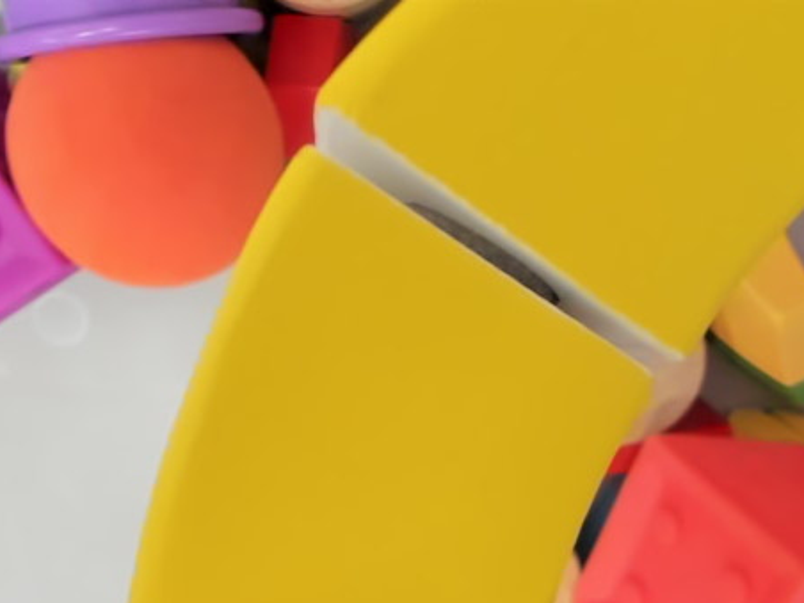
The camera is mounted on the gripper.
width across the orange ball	2 in.
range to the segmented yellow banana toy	3 in.
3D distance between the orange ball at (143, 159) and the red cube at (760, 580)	6 in.
